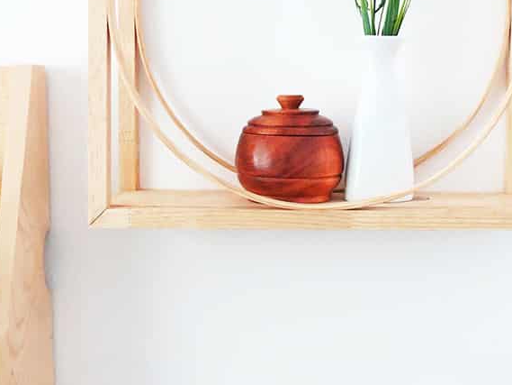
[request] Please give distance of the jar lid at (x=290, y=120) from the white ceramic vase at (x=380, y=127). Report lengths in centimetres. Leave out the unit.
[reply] 7.6
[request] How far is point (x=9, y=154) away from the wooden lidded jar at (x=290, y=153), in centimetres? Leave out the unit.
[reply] 25.7
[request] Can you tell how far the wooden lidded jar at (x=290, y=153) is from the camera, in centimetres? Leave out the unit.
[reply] 111.4
